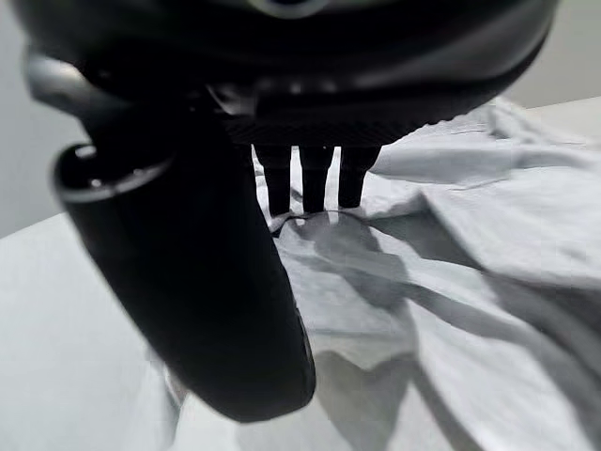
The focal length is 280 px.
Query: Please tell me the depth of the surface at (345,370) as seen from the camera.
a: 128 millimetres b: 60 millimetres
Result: a
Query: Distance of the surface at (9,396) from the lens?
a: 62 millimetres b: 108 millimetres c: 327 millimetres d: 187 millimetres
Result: d
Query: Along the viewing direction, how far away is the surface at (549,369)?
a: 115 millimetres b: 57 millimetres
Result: a
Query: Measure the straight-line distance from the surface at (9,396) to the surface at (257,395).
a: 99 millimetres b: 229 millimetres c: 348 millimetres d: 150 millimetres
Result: b
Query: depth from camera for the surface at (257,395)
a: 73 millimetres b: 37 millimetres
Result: a
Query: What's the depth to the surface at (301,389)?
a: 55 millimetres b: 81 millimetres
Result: b
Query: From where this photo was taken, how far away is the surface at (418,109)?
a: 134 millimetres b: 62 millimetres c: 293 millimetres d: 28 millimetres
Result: b
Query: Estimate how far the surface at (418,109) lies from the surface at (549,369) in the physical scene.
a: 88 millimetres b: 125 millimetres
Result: b
